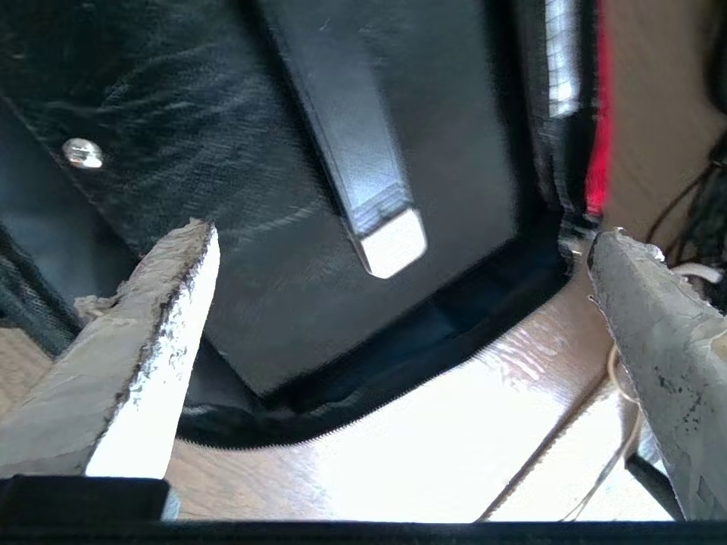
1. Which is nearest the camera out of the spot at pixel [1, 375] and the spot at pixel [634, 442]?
spot at pixel [1, 375]
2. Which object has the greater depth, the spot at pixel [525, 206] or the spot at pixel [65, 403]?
spot at pixel [525, 206]
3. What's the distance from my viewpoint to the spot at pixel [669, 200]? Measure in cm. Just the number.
54.4
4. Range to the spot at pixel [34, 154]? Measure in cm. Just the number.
13.1
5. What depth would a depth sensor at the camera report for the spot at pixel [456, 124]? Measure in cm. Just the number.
19.3
